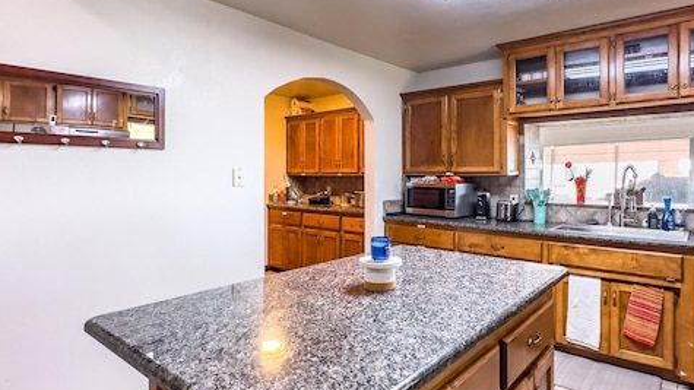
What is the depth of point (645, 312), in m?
2.56
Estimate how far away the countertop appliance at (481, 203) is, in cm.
373.6
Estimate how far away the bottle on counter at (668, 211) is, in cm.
291.0
